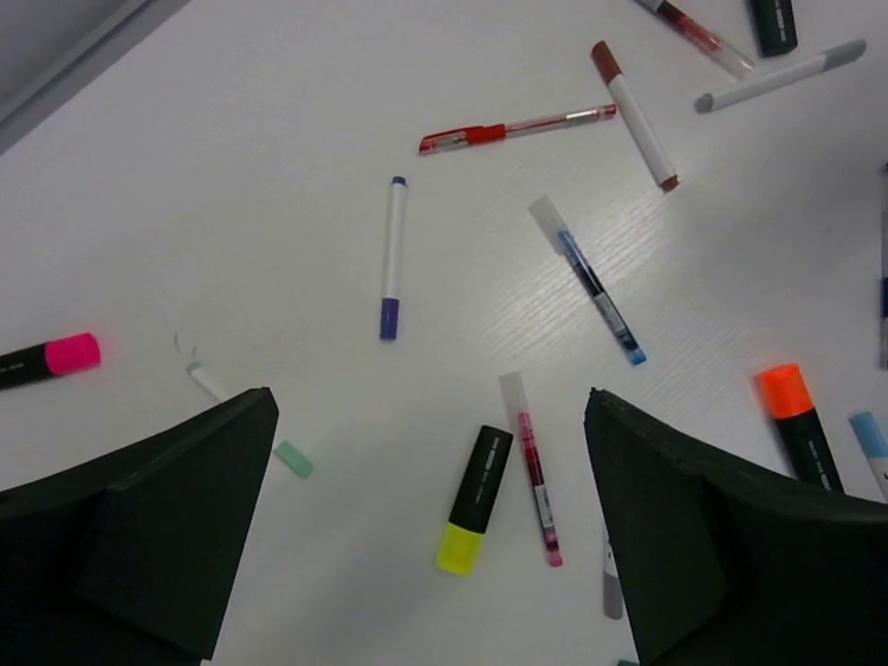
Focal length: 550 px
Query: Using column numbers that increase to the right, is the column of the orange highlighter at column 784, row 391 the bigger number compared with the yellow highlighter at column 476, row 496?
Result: yes
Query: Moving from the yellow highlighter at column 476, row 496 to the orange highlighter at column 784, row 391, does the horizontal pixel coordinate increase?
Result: yes
